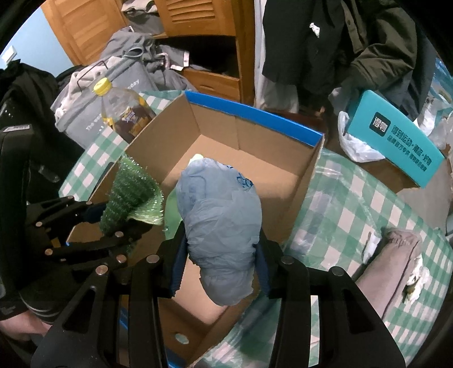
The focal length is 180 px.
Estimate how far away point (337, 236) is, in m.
0.215
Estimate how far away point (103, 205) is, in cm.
15.1
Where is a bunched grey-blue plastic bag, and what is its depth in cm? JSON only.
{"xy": [220, 221], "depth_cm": 9.1}
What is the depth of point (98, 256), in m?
0.093
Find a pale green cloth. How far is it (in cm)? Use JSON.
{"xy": [171, 218], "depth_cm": 25.1}
